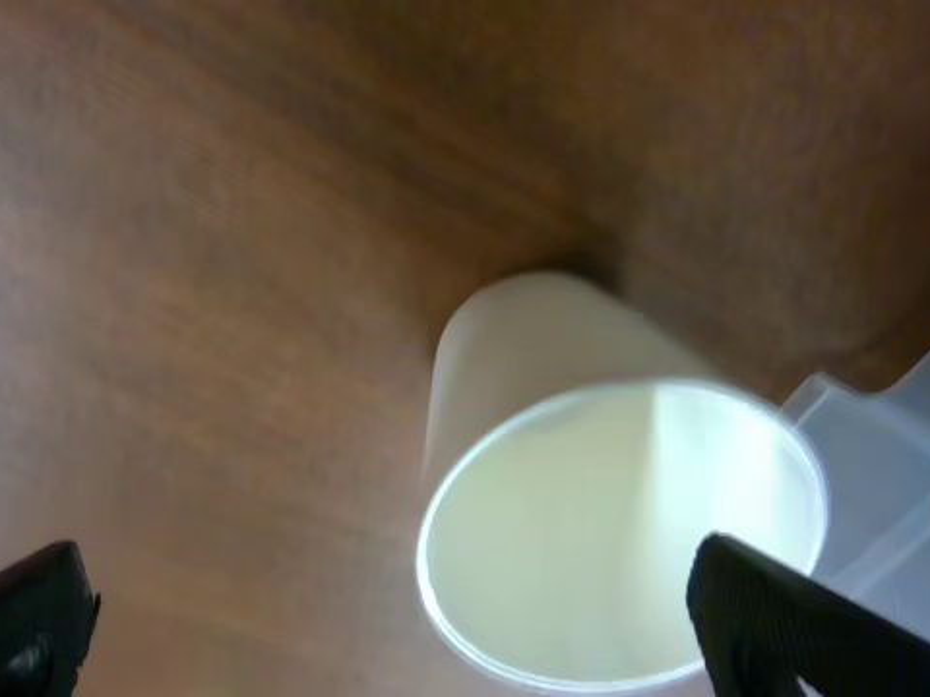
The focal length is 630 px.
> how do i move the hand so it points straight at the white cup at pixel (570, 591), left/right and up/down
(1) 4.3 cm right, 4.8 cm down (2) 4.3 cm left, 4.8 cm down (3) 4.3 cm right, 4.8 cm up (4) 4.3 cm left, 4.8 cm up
1
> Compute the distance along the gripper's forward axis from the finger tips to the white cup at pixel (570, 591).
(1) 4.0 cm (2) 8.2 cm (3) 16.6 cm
1
